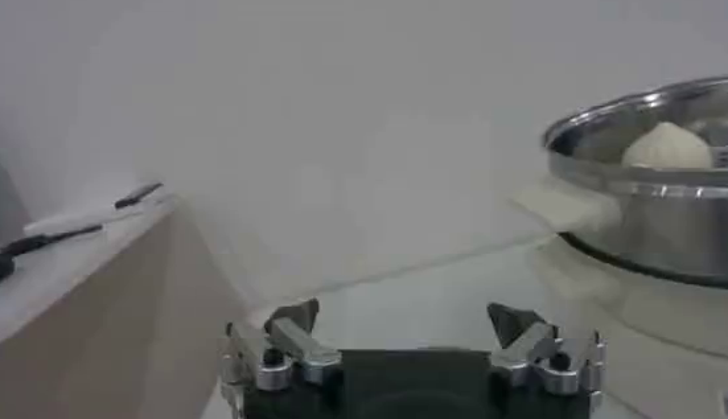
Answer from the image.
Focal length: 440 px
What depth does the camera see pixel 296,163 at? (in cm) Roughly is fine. 65 cm
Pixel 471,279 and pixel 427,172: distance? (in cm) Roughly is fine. 17 cm
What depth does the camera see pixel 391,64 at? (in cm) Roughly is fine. 60 cm
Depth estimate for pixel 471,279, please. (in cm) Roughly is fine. 62 cm
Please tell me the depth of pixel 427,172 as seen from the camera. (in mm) 650 mm
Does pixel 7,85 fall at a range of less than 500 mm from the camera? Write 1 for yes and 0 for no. 0
